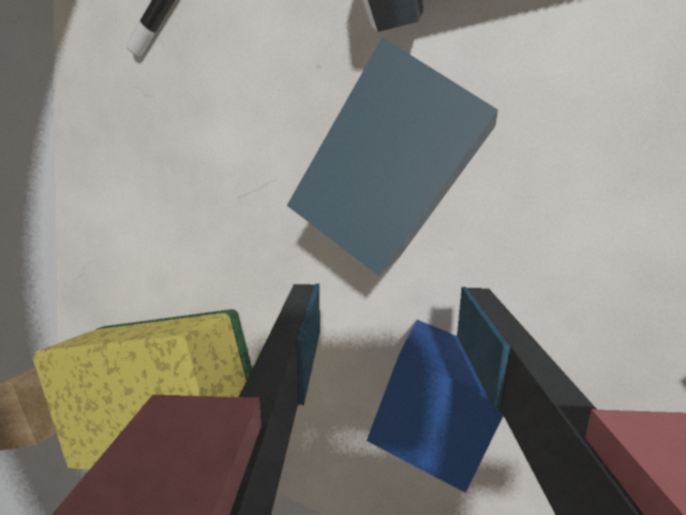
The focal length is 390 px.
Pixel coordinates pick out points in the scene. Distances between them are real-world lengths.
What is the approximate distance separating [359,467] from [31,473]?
0.872 ft

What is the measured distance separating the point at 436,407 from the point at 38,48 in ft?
0.875

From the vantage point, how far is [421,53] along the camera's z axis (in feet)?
0.472

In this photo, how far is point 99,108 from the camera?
20.1 centimetres

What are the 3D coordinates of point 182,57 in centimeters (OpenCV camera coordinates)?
(-7.4, -9.2, 17.9)

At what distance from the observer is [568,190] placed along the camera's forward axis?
0.136 m

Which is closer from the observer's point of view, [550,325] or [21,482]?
[550,325]

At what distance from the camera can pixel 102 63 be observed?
0.195 m

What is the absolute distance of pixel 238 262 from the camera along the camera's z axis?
0.189 meters

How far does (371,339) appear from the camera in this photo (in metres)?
0.172

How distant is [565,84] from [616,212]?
0.047 meters

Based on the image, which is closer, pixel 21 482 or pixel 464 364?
pixel 464 364

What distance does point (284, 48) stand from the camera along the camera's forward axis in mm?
161

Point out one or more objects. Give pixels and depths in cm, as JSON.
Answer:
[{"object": "sponge", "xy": [134, 369], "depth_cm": 17.0}, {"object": "block", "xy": [390, 157], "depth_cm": 11.9}, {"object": "cube", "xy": [435, 409], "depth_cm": 12.8}]

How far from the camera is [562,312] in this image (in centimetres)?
14.3

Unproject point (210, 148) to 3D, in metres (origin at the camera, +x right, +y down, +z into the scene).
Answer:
(-0.062, -0.051, 0.182)

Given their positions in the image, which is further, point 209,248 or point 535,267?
point 209,248

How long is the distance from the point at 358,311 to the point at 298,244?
40mm
